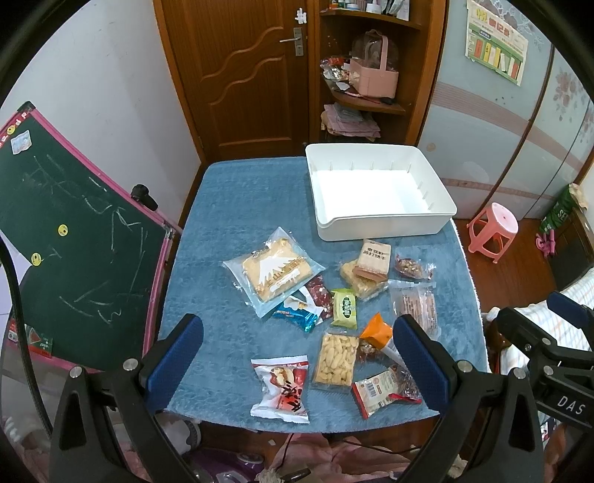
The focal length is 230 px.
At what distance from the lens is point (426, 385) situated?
0.226 feet

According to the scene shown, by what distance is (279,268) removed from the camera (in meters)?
0.403

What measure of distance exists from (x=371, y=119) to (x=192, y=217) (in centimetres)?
107.0

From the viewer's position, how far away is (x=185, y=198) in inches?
52.73

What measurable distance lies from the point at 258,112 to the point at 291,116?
0.709 feet

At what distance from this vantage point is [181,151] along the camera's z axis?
1228 mm

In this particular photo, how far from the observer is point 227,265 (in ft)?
1.359

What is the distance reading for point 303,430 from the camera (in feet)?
0.935

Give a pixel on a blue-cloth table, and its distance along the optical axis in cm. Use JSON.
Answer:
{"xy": [230, 207], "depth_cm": 52.3}

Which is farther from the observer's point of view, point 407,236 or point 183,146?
point 183,146

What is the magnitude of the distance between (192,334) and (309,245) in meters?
0.376

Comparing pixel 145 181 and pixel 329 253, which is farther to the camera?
pixel 145 181

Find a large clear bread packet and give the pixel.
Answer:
(273, 277)

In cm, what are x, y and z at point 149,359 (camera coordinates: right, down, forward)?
(-5.5, 4.1, 6.7)

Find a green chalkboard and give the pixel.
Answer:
(74, 260)

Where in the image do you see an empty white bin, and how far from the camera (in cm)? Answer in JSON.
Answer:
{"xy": [378, 222], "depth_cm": 40.2}

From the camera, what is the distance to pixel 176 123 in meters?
1.104

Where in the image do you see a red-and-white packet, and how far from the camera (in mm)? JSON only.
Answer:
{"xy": [283, 388], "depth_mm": 292}

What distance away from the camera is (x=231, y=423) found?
0.293m

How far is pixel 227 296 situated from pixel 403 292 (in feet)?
1.050

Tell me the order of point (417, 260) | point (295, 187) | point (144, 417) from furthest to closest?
point (295, 187) → point (417, 260) → point (144, 417)

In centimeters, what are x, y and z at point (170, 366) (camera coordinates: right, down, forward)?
(-4.9, 4.6, 7.3)
